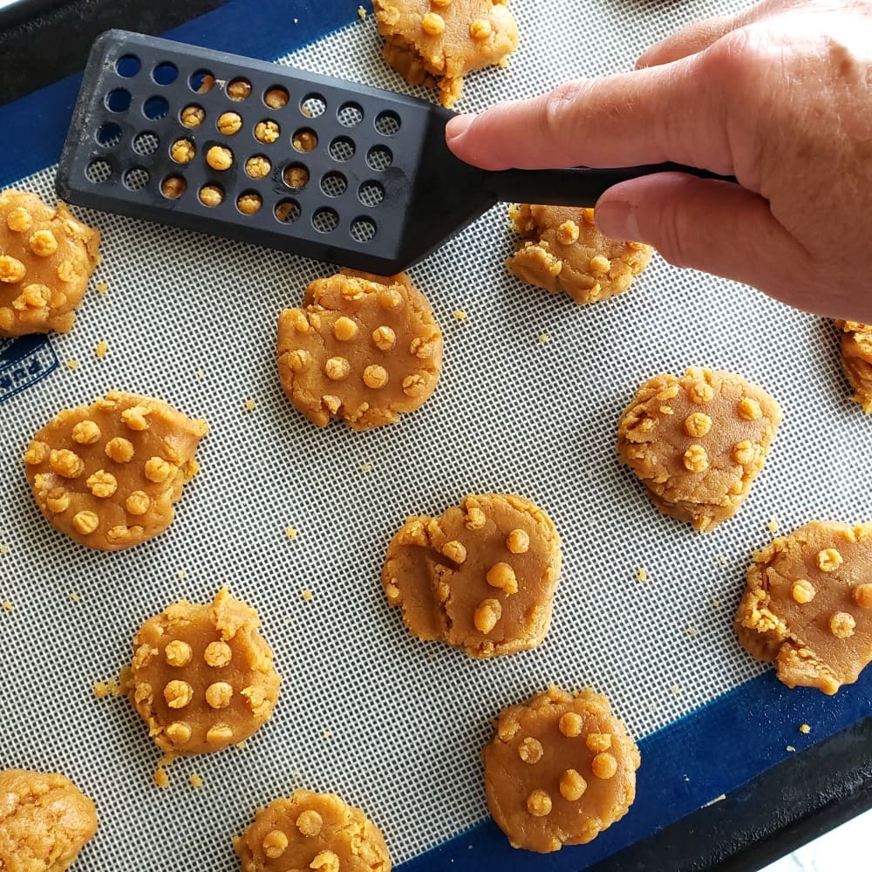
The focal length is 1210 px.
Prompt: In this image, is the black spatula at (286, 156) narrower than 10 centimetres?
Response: yes

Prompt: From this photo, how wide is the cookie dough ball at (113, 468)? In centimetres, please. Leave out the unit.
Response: 5.7

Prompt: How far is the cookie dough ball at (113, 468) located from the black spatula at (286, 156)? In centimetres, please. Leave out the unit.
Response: 11.0

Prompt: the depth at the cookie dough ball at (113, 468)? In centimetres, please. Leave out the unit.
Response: 37.1

